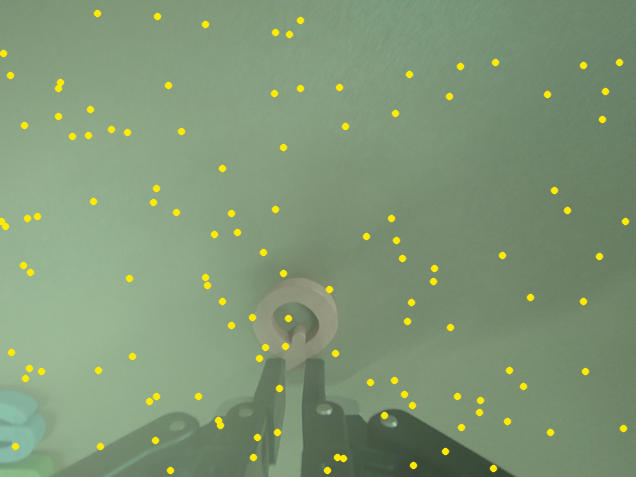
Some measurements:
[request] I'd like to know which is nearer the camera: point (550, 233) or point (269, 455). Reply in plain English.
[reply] Looks like point (269, 455).
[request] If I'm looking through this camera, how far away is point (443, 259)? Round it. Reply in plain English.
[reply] About 15 cm from the camera.
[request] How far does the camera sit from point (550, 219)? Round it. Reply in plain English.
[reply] Somewhere near 15 cm.
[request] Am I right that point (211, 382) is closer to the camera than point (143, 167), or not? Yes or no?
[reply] No
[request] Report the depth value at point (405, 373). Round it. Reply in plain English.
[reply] Roughly 17 cm.
